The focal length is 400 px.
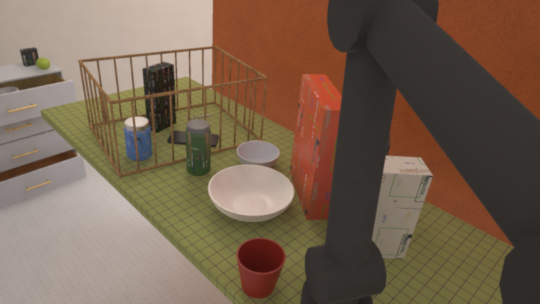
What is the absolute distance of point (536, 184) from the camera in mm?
269

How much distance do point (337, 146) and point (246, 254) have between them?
0.29 m

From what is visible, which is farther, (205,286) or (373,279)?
(205,286)

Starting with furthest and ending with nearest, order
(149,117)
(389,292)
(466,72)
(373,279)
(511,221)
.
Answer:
1. (149,117)
2. (389,292)
3. (373,279)
4. (466,72)
5. (511,221)

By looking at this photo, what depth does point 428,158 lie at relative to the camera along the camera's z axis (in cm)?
111.9

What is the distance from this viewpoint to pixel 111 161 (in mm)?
1032

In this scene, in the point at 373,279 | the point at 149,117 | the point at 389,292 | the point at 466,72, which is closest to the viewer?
the point at 466,72

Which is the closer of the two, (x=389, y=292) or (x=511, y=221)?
(x=511, y=221)

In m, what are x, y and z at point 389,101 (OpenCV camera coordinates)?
(0.155, -0.066, 0.521)

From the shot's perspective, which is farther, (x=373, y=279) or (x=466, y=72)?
(x=373, y=279)

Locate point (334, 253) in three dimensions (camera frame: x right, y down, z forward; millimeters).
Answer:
(99, 156, 619)

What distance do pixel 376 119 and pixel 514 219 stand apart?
26.6cm

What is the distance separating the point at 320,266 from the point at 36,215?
6.522ft

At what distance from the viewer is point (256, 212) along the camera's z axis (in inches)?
35.88

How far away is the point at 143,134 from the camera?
1019mm

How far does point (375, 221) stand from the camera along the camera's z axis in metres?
0.77

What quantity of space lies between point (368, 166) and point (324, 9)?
31.38 inches

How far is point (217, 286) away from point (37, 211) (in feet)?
5.89

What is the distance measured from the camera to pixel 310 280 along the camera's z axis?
671 mm

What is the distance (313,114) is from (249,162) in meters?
0.25

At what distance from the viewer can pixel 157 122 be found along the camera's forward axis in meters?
1.18

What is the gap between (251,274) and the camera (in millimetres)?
671

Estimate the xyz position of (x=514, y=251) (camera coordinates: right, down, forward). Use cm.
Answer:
(15.5, 6.3, 25.5)
